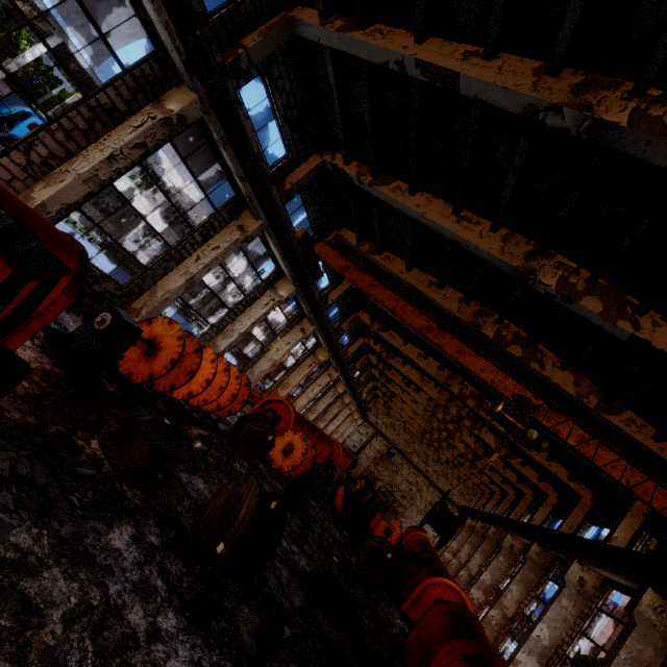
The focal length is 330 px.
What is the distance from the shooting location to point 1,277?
489 centimetres

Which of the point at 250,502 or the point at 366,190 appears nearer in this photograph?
the point at 250,502

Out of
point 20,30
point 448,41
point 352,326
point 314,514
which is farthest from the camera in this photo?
point 20,30

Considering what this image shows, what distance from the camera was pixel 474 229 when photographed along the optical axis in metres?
10.5

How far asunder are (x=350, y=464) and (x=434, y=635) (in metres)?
33.9

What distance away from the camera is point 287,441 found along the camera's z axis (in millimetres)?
15398

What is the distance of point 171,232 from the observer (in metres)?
32.2

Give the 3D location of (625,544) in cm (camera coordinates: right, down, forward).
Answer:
(1187, 857, 1355)

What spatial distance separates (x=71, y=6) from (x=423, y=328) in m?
121

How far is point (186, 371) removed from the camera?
9570mm

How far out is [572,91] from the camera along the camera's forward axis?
20.1 ft

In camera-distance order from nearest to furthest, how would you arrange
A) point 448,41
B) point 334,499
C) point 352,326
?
point 448,41, point 334,499, point 352,326

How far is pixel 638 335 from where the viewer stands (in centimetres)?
835

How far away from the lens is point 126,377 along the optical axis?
8766mm

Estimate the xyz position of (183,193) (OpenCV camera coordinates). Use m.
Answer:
(-13.67, -12.81, 30.48)

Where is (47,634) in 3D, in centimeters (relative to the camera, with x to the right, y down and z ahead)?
(-268, 282, 313)

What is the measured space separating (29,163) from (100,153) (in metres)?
1.48

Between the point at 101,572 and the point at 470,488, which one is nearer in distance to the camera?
the point at 101,572

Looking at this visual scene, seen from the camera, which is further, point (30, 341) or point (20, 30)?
point (20, 30)

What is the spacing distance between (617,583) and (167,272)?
20141 millimetres

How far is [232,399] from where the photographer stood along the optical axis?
11.9 meters

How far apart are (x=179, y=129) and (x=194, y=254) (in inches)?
177

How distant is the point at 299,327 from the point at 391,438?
106ft
